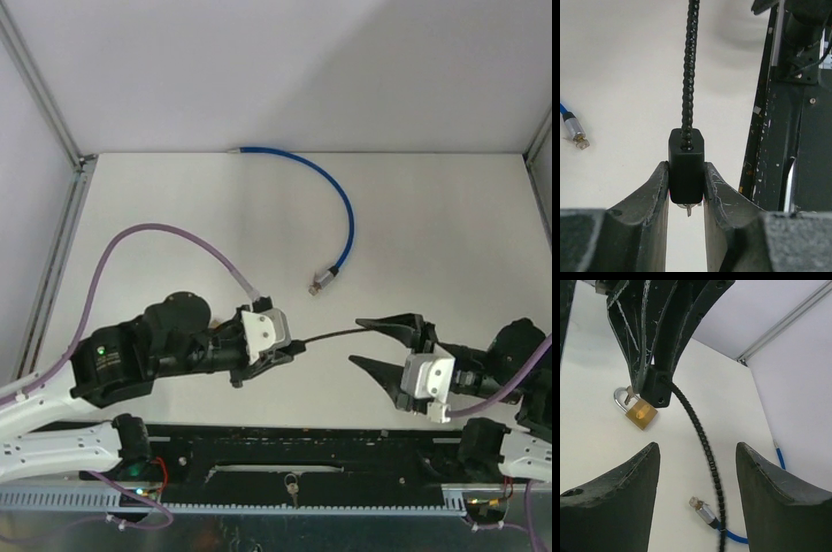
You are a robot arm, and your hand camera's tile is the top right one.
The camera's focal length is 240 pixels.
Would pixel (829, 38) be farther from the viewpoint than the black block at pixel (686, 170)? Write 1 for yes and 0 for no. 1
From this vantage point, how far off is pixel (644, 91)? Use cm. 46.9
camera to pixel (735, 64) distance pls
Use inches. 18.4
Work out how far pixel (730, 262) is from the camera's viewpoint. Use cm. 6.2
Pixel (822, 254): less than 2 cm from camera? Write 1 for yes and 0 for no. 0
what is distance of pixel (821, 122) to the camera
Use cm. 40.7
